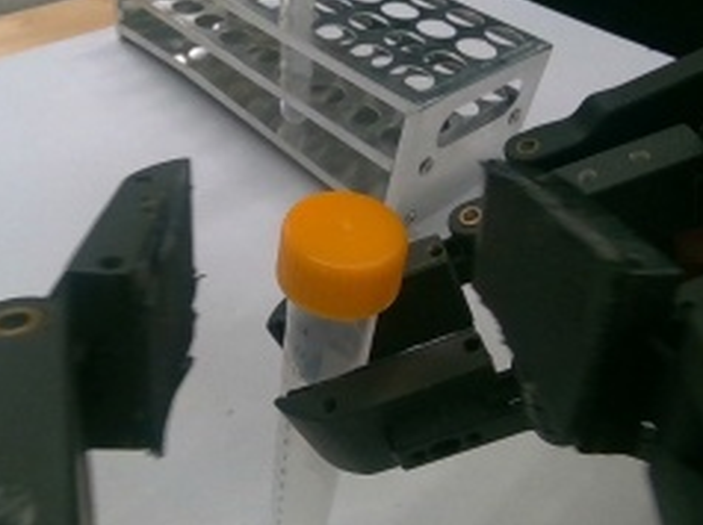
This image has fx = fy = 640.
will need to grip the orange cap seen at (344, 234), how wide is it 20 mm
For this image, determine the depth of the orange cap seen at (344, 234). 106 mm
